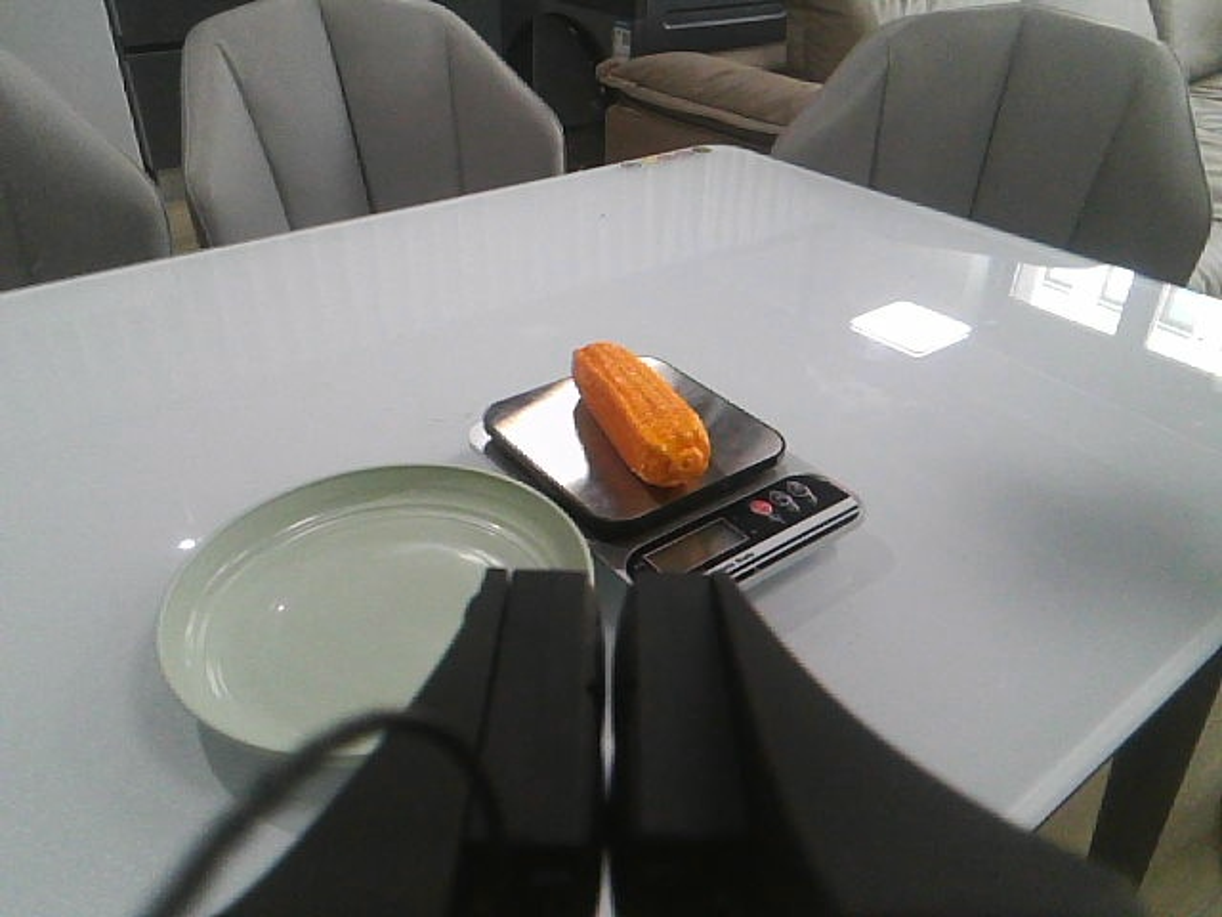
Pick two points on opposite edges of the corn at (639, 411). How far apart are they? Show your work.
True size ≈ 4.4 cm
Edges: (608, 439), (669, 387)
Size in pixels = √((669 - 608)² + (439 - 387)²) = 80 px
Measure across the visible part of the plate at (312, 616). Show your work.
True size ≈ 19.3 cm
Edges: (184, 703), (516, 481)
Size in pixels = √((516 - 184)² + (703 - 481)²) = 399 px
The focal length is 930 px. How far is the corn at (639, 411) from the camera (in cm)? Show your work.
Depth = focal length · true size / size in pixels = 930 · 4.4 / 80 = 51.2 cm
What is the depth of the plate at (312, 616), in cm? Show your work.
Depth = focal length · true size / size in pixels = 930 · 19.3 / 399 = 45.0 cm
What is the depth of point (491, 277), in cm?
82.8
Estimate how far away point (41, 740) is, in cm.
39.9
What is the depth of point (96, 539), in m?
0.516
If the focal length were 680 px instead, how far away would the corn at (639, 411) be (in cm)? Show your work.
Depth = focal length · true size / size in pixels = 680 · 4.4 / 80 = 37.4 cm
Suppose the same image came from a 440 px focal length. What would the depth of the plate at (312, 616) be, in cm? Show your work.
Depth = focal length · true size / size in pixels = 440 · 19.3 / 399 = 21.3 cm
